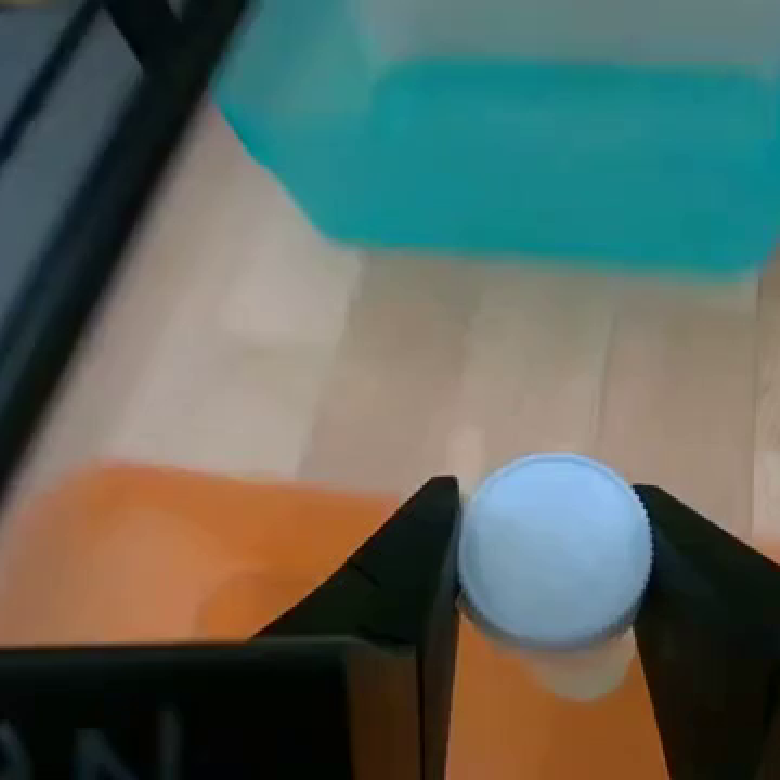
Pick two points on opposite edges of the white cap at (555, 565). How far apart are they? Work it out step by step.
Actual span ≈ 2.4 cm
Edge pixels: (555, 453), (555, 646)
Span in pixels = 646 - 453 = 193 px
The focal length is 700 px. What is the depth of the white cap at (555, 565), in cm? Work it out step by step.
Depth = focal length * actual span / span in pixels = 700 * 2.4 / 193 = 8.7 cm
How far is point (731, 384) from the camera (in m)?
0.219
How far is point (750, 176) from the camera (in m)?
0.190
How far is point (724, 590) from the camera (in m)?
0.070
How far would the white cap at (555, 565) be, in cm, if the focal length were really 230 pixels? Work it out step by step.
Depth = focal length * actual span / span in pixels = 230 * 2.4 / 193 = 2.9 cm
